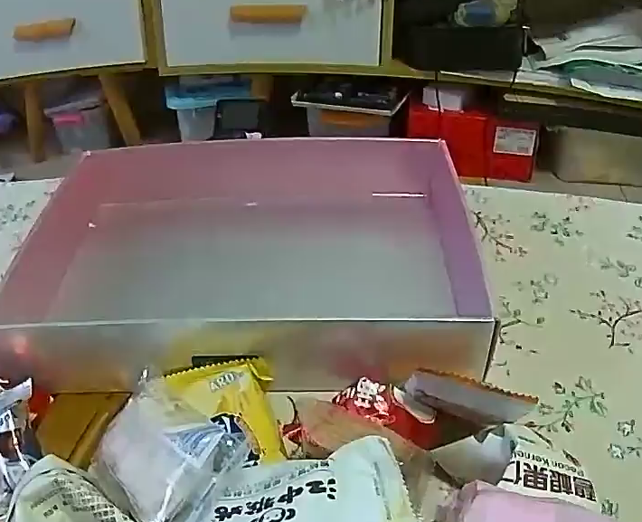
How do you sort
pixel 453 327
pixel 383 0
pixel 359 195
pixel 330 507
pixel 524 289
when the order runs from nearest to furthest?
1. pixel 330 507
2. pixel 453 327
3. pixel 524 289
4. pixel 359 195
5. pixel 383 0

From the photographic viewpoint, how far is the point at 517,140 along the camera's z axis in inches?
44.32

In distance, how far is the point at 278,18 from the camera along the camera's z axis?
1054mm

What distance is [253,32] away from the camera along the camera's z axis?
1074 mm

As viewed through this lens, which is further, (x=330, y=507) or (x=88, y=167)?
(x=88, y=167)

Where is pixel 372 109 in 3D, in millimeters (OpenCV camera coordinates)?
(85, -264, 1137)

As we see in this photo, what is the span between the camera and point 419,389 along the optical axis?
0.260 meters

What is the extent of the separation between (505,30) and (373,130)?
0.301 m

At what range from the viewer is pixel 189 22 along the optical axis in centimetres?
106.8

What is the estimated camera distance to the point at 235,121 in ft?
3.553

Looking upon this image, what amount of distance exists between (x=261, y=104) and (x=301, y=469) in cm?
95.4

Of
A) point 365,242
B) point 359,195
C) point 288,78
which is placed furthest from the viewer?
point 288,78

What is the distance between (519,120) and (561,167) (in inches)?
5.39

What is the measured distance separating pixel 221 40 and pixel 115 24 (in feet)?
0.616

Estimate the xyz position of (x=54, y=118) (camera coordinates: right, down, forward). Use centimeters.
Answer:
(-51.5, -30.3, 123.6)

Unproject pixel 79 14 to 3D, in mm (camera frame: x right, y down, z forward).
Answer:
(-411, -448, 1064)

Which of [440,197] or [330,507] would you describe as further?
[440,197]

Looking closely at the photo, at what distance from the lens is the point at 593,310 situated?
377 mm

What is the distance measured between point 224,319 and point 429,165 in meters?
0.223

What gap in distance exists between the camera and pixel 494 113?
43.89 inches

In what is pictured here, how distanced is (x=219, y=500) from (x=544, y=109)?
1026 millimetres

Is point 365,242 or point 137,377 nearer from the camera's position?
point 137,377

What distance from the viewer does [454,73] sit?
3.508 ft
